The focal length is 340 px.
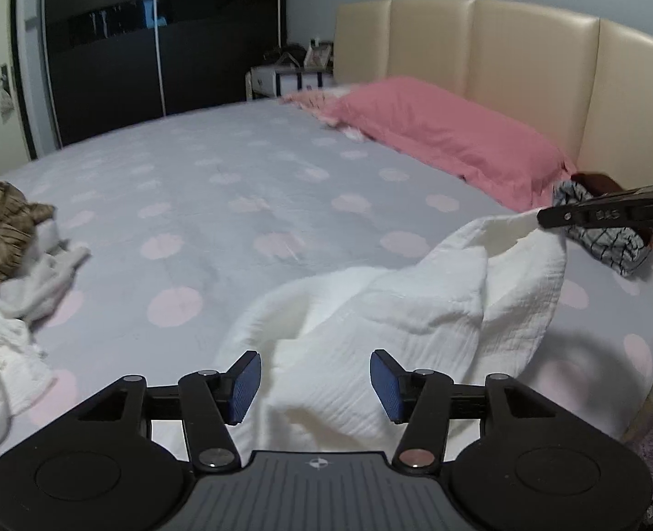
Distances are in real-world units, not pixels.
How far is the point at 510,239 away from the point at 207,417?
235 millimetres

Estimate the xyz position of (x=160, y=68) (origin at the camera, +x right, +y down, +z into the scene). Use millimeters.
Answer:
(-1092, -1324, 1805)

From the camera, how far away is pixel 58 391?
0.830ft

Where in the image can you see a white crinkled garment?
(407, 300)

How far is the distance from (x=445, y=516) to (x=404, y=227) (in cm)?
50.7

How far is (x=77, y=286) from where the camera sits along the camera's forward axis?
386mm

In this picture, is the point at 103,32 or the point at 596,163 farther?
the point at 103,32

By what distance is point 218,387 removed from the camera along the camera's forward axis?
0.097m

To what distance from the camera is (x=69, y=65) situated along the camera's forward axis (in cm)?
143.7

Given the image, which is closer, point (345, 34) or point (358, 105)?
point (358, 105)

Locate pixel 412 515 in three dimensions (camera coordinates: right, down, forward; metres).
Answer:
(0.014, 0.041, 0.044)

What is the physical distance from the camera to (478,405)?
0.087m

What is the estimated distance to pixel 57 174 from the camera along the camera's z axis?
804 millimetres

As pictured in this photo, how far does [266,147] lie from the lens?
0.863m

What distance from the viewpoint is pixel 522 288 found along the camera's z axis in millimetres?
191

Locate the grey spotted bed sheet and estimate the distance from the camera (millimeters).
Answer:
(224,209), 567 millimeters

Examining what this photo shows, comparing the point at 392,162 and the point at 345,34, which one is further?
the point at 345,34

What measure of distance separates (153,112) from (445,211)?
216.0 centimetres

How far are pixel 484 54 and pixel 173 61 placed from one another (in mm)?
1919
